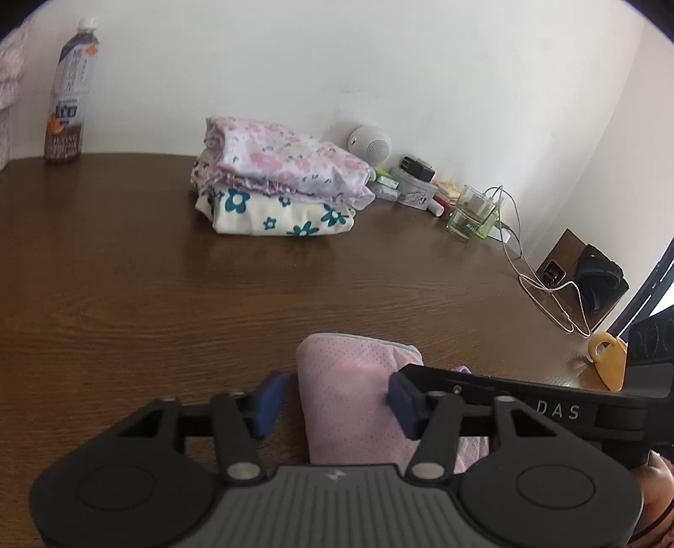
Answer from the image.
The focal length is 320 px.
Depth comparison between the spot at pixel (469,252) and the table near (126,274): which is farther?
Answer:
The spot at pixel (469,252).
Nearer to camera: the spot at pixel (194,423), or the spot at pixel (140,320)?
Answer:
The spot at pixel (194,423).
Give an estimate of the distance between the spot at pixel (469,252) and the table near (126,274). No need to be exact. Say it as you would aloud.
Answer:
Five hundred eighty-eight millimetres.
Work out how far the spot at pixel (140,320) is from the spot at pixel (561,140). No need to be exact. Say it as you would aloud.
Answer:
One thousand three hundred eighty-five millimetres.
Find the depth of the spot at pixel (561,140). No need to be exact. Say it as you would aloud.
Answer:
Eight hundred sixty-two millimetres.
